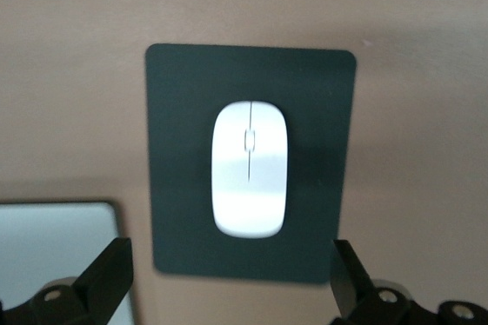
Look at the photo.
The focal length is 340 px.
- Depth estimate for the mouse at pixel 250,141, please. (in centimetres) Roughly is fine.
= 26
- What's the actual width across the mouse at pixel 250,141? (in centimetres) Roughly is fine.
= 6
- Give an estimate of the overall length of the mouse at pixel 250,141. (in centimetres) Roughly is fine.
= 11
